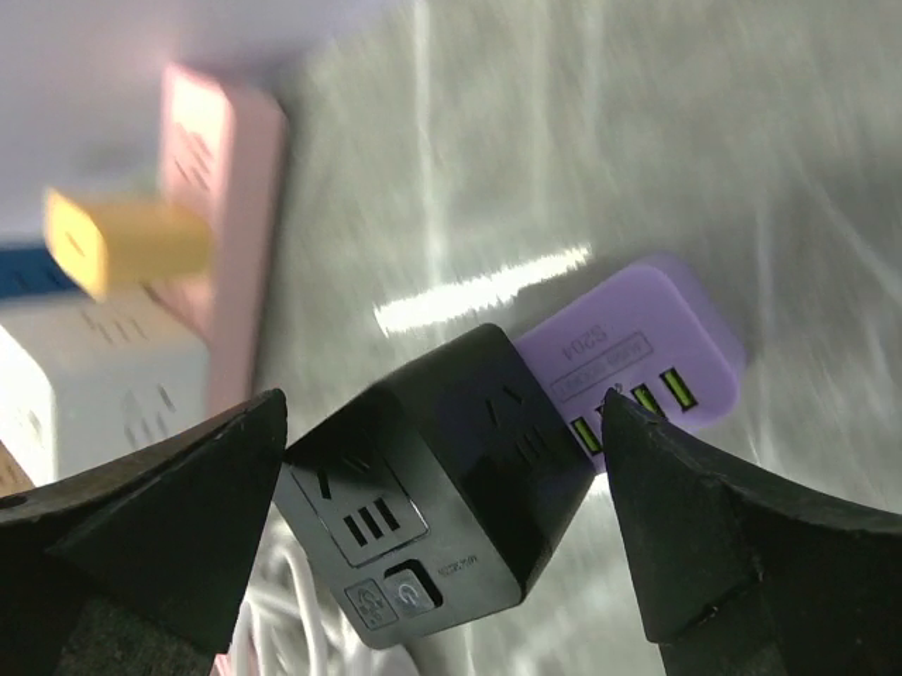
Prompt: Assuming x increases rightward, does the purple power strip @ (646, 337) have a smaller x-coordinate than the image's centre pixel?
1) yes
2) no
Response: 2

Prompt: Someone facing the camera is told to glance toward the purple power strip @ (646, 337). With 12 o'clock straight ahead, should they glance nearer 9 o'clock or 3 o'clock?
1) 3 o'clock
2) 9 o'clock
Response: 2

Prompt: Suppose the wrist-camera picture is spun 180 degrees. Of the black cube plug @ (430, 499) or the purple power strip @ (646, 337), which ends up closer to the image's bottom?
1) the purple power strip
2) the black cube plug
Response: 1

